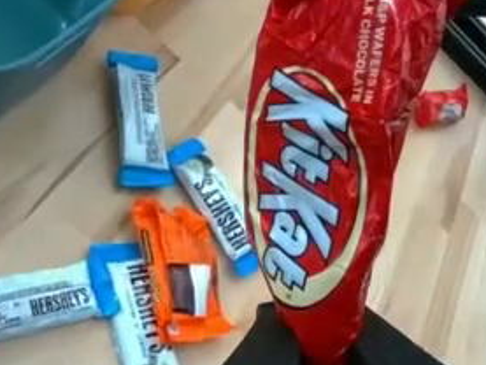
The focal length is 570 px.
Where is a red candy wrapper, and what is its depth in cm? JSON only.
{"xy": [365, 0], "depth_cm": 7.7}
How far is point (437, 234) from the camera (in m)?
0.489
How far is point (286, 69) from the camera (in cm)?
8.1
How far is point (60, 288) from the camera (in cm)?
28.5
